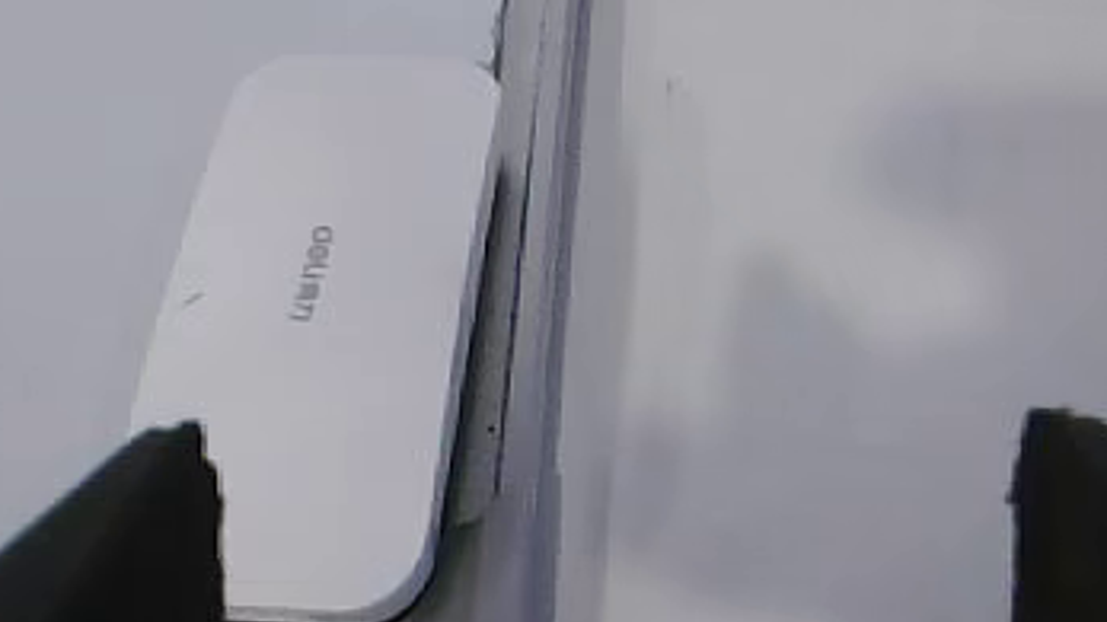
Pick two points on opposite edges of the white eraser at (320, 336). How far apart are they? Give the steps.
True size ≈ 6.4 cm
Endpoints: (159, 311), (465, 359)
Size in pixels = √((465 - 159)² + (359 - 311)²) = 310 px
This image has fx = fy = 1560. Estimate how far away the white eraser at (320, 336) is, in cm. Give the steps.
Distance from the camera = focal length · true size / size in pixels = 1560 · 6.4 / 310 = 32.2 cm
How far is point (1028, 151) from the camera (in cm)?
38.3
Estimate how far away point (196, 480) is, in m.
0.113
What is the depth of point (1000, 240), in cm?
36.8
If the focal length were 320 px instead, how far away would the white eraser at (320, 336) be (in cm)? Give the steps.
Distance from the camera = focal length · true size / size in pixels = 320 · 6.4 / 310 = 6.6 cm
